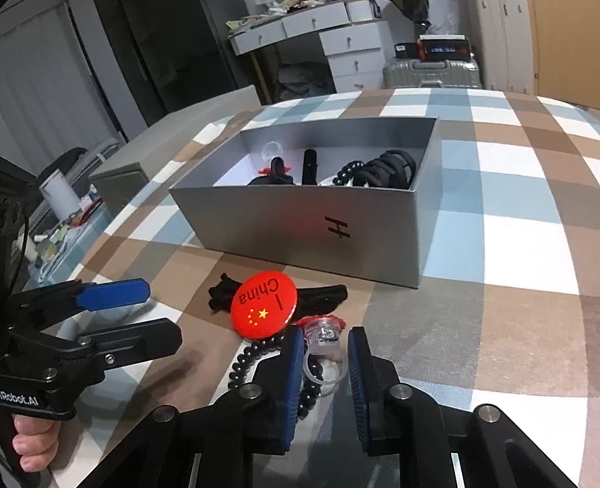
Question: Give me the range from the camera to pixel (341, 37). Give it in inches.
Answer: Looks like 52.1 in.

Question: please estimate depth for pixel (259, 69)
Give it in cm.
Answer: 179.2 cm.

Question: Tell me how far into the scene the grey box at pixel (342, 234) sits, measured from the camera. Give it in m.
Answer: Maybe 0.150 m.

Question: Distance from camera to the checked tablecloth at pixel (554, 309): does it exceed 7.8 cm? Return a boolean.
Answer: true

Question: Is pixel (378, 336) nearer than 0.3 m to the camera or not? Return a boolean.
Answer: true

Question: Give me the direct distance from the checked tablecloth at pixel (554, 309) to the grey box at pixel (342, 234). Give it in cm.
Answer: It's about 12.7 cm.

